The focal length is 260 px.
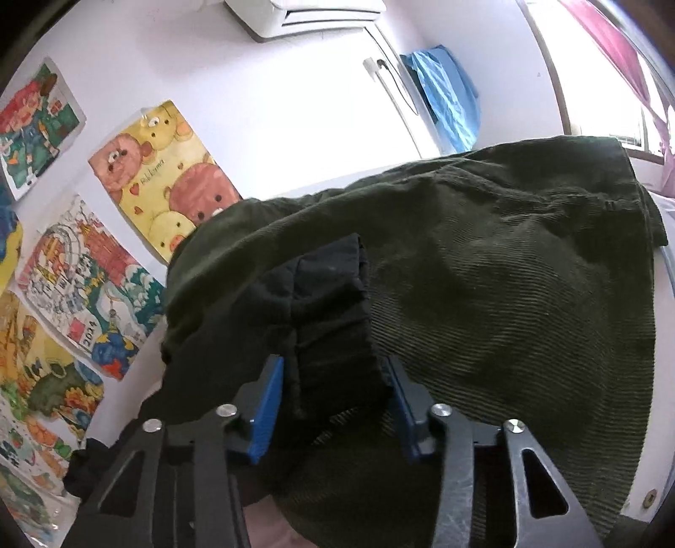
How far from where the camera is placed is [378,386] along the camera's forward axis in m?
0.098

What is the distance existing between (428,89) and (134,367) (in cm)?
168.8

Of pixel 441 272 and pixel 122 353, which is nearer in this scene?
pixel 441 272

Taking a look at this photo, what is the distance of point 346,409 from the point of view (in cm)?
10.2

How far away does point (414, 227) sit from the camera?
155mm

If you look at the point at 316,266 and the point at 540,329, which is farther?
the point at 316,266

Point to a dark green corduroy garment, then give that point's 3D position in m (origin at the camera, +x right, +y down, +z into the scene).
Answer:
(506, 304), at (0.078, 0.005, 0.098)

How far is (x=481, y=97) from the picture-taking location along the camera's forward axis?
110.1cm

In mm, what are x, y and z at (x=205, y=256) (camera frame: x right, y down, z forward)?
(-150, -41, 273)

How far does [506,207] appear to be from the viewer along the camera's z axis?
0.125 m

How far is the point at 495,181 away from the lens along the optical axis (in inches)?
5.49

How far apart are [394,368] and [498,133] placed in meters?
1.842

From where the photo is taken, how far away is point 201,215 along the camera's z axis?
54.0 cm

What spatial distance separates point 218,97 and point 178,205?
314mm

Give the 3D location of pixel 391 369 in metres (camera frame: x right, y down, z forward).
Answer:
(0.023, 0.031, 0.100)

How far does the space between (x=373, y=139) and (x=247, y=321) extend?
39.24 inches

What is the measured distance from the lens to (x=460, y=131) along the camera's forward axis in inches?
46.40

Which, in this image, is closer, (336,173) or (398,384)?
(398,384)
